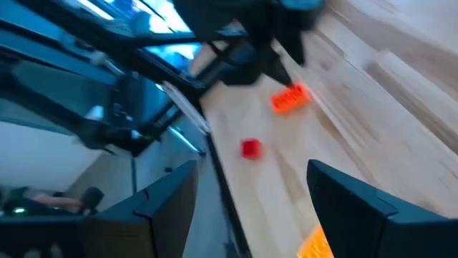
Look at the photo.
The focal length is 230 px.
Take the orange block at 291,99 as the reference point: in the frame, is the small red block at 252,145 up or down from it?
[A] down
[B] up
[A]
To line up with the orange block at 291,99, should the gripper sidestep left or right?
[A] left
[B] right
[B]
